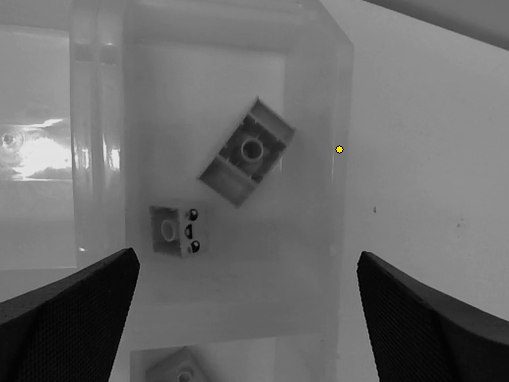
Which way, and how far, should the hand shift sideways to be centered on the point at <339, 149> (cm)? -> 4.4 to the right
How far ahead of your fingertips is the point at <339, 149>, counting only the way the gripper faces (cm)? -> 6.8
